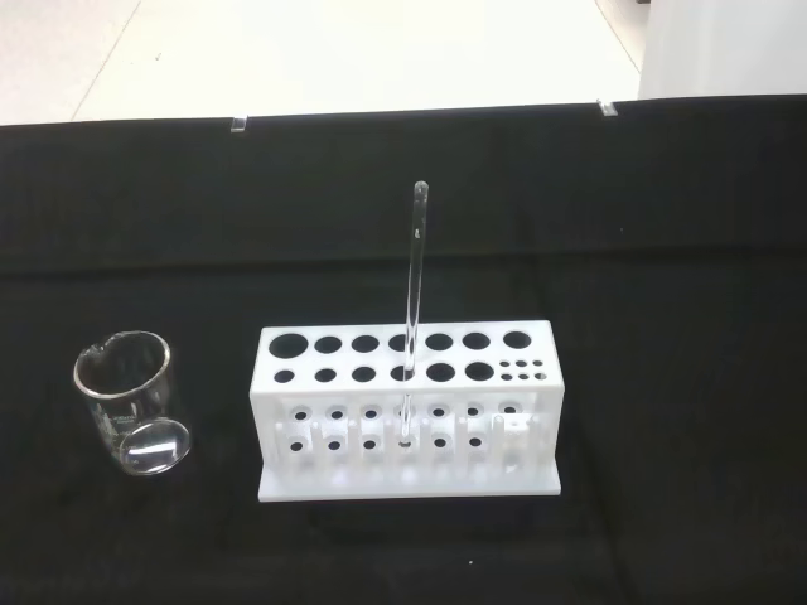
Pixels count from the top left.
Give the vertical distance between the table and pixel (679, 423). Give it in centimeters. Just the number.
0.0
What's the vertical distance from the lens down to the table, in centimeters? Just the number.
49.9
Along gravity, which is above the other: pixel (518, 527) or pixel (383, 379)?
pixel (383, 379)
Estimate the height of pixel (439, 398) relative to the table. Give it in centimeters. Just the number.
7.5
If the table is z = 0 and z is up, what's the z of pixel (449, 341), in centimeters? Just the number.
8.7
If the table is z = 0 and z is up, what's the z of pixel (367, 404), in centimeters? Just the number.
7.2
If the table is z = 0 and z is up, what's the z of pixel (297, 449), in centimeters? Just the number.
2.7
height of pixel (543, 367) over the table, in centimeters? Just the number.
9.0
